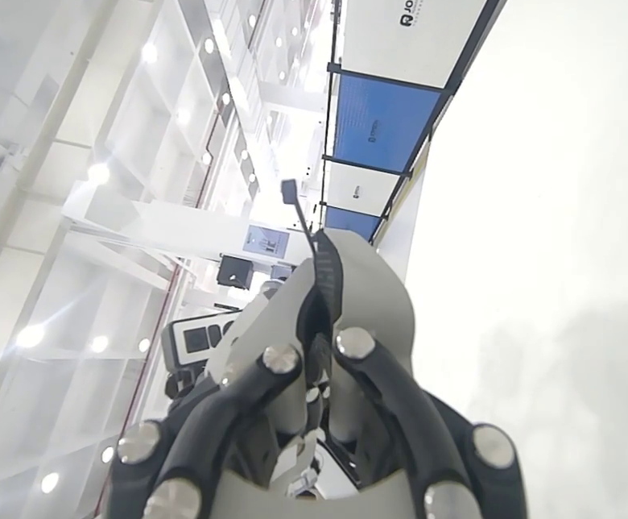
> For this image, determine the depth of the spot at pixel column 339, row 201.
about 14.4 ft
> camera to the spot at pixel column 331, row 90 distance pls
about 9.7 ft
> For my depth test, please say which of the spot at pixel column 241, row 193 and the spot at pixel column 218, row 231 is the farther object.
the spot at pixel column 241, row 193
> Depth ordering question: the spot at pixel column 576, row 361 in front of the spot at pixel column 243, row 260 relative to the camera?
yep
